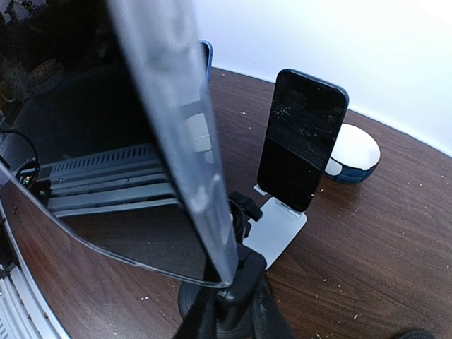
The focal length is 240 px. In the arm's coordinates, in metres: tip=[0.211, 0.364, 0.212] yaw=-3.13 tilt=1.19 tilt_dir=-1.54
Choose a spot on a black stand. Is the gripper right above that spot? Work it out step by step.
Black stand: pixel (239, 311)
Spot straight below the gripper: (242, 334)
Offset right in the image ≈ 0.003 m
Offset up in the image ≈ -0.009 m (measured parallel to the ground, though from here the point appears above the landing spot)
Image right, in the arm's axes = (cos(yaw), sin(yaw)) = (cos(-3.13), sin(-3.13)) = (-1.000, -0.012)
Image up, in the arm's axes = (-sin(yaw), cos(yaw)) = (0.012, -1.000)
Move = offset right · image right + offset up · image up = 0.003 · (-1.000, -0.012) + (-0.009) · (0.012, -1.000) = (-0.003, 0.009) m
Target = tip + move = (0.211, 0.364) + (-0.003, 0.009) = (0.208, 0.373) m
Length of the move = √((-0.003)² + 0.009²) = 0.009 m
Lined up (within 0.02 m)? 0.009 < 0.02, so yes
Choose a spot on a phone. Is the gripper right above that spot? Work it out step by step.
Phone: pixel (308, 109)
Spot straight below the gripper: (242, 334)
Offset right in the image ≈ 0.071 m
Offset up in the image ≈ 0.154 m
Image right, in the arm's axes = (cos(yaw), sin(yaw)) = (cos(-3.13), sin(-3.13)) = (-1.000, -0.012)
Image up, in the arm's axes = (-sin(yaw), cos(yaw)) = (0.012, -1.000)
Move = offset right · image right + offset up · image up = 0.071 · (-1.000, -0.012) + 0.154 · (0.012, -1.000) = (-0.069, -0.155) m
Target = tip + move = (0.211, 0.364) + (-0.069, -0.155) = (0.142, 0.209) m
Length of the move = √((-0.069)² + (-0.155)²) = 0.170 m
Lined up (within 0.02 m)? 0.170 ≥ 0.02, so no
